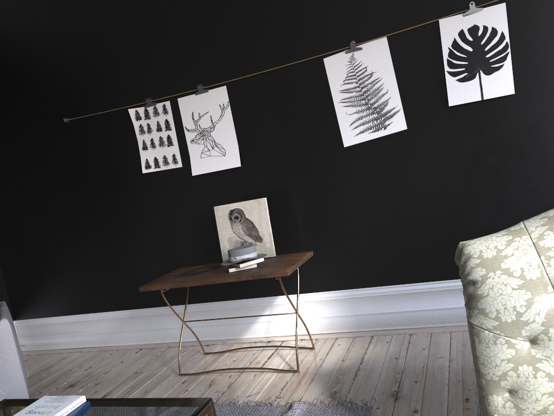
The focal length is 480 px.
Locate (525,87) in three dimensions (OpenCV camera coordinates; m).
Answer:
(1.59, -0.83, 3.07)

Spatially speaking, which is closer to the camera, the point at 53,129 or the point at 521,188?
the point at 521,188

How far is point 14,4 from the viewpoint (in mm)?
4390

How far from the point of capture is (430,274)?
3.47 meters

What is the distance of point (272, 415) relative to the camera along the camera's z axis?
2.67 metres

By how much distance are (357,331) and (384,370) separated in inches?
29.0

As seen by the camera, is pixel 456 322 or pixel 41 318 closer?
pixel 456 322

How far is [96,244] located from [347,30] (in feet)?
9.60

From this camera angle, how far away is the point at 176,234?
418 cm

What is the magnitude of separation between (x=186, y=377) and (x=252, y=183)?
5.09 ft

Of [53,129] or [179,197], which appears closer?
[179,197]

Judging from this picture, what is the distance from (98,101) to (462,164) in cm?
307

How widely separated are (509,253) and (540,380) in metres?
0.41

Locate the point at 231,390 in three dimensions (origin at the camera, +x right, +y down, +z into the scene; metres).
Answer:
(-0.30, 1.12, 3.12)

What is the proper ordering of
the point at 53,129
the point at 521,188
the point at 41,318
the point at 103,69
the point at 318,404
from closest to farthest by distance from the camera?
the point at 318,404, the point at 521,188, the point at 103,69, the point at 53,129, the point at 41,318

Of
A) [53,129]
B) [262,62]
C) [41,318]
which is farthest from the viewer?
[41,318]

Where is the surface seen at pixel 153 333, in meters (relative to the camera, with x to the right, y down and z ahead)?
(-1.13, 1.06, 4.40)

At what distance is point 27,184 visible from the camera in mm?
4694

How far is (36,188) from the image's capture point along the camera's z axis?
15.3 feet

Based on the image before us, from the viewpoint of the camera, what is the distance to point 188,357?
12.7 ft

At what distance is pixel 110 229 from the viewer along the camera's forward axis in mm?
4424

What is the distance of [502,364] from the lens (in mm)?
1573

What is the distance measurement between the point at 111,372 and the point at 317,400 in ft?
6.44
